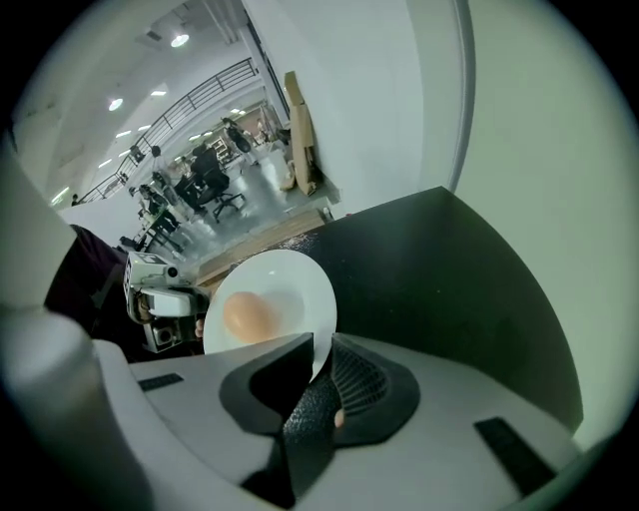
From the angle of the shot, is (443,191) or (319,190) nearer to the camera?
(443,191)

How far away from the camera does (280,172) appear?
1.973 meters

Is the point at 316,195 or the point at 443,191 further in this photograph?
the point at 316,195

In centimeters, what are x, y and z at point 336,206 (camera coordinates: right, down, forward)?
(13.4, -51.4, 140.9)

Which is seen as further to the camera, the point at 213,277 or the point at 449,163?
the point at 213,277

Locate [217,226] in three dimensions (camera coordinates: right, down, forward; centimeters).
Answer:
(-165.1, -51.5, 203.8)

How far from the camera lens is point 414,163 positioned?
0.354 metres

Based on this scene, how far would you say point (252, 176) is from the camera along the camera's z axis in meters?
2.744

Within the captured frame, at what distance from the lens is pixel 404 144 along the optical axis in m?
0.350

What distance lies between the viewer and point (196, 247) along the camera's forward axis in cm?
193.2

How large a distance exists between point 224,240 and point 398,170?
2.059 meters

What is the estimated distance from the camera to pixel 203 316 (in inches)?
6.80

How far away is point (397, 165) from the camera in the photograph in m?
0.437

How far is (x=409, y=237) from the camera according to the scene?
0.484 ft

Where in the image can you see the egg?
(250, 313)

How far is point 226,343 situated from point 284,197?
1955 mm

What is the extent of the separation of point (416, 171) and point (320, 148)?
1186 millimetres

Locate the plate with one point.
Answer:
(291, 283)

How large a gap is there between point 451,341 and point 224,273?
1810mm
